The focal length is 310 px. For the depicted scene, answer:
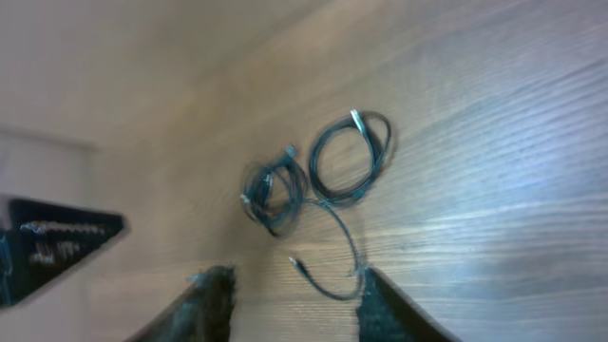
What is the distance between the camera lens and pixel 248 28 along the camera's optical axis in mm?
542

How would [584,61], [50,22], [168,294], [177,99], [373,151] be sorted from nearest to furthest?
[584,61] → [373,151] → [50,22] → [168,294] → [177,99]

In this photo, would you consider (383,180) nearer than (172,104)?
Yes

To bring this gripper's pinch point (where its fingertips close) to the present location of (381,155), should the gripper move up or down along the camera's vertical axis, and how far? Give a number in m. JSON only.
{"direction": "up", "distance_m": 0.053}

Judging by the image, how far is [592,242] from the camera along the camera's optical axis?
28.1 centimetres

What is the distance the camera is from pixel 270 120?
1.734 feet

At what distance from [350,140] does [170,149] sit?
1.445ft

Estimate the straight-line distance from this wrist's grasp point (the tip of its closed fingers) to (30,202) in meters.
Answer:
0.225

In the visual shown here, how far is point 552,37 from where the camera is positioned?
317mm

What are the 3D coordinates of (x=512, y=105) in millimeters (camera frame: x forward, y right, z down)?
(329, 228, -68)

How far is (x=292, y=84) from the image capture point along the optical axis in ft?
1.676

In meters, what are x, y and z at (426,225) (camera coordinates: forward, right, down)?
(0.364, 0.148, 0.067)

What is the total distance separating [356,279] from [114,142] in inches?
30.39

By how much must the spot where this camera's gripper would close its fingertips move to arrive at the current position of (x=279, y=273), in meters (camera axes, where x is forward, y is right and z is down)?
(0.381, -0.033, 0.126)

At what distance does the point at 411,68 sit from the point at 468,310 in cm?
29.3

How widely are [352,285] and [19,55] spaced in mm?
668

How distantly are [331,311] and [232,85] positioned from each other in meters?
0.435

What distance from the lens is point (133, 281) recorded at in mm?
708

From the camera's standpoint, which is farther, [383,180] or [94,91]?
[94,91]

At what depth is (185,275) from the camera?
0.604m

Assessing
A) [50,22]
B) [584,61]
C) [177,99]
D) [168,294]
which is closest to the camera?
[584,61]

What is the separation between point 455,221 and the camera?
0.347 metres

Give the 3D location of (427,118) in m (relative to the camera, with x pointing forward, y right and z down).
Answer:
(0.378, 0.156, -0.063)

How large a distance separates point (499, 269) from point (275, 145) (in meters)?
0.348

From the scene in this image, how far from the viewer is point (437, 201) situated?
1.184 feet

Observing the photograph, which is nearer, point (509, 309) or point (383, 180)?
point (509, 309)

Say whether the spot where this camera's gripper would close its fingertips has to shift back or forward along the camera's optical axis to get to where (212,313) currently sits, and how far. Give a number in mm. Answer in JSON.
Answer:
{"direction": "back", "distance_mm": 25}
